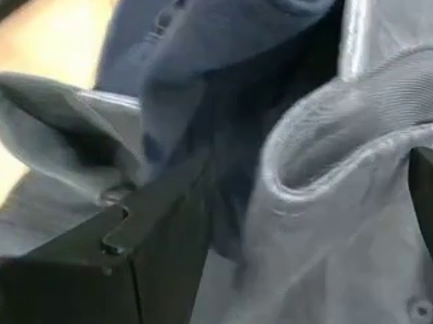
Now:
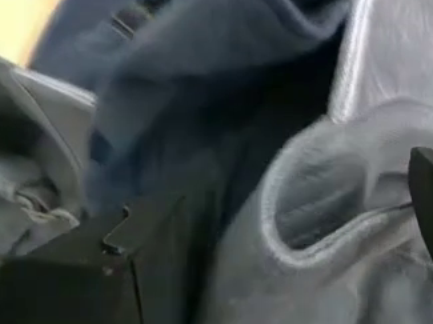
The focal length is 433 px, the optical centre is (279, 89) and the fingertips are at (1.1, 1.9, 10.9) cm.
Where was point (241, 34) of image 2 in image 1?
[242, 25]
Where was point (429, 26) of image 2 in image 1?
out of view
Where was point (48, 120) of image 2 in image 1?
[115, 131]
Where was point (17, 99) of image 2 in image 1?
[87, 117]
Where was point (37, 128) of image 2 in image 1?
[111, 139]
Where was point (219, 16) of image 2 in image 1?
[220, 19]
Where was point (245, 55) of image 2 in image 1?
[252, 43]
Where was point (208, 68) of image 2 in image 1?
[221, 62]
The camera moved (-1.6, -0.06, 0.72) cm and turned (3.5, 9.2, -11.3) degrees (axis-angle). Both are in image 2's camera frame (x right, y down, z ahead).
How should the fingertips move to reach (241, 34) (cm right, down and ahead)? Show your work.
In image 1: (242, 25)
Lens distortion: small
Without the rotation = (242, 25) rotated by (-3.5, -9.2, 11.3) degrees = (182, 37)
Parallax in x = 182 - 241 = -59 px
Pixels from centre = 182 - 279 = -97 px
Depth = (focal length · move right - pixels from centre · move ahead) / parallax = (433 · (-1.6) - (-97) · 0.72) / (-59) = (-692.8 - (-69.84)) / (-59) = -622.96 / (-59) = 10.6 cm
Right of the camera = (x - centre x) · depth / focal length = (241 - 279) · 10.6 / 433 = -0.9 cm
Down from the camera = (y - centre y) · depth / focal length = (34 - 89) · 10.6 / 433 = -1.3 cm
Offset = (right, down, depth) - fingertips = (-0.9, -1.3, 10.6) - (1.1, 1.9, 10.9) = (-2.0, -3.2, -0.3) cm
If I closed now, would that point be between the fingertips? no
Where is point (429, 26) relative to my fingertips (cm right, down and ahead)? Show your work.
In image 1: out of view, so can't triangulate
Depth ≈ 18.6 cm
Right of the camera = (x - centre x) · depth / focal length = (429 - 279) · 18.6 / 433 = 6.4 cm
Down from the camera = (y - centre y) · depth / focal length = (26 - 89) · 18.6 / 433 = -2.7 cm
Offset = (right, down, depth) - fingertips = (6.4, -2.7, 18.6) - (1.1, 1.9, 10.9) = (5.3, -4.6, 7.7) cm
If I closed now, would that point be between the fingertips? no
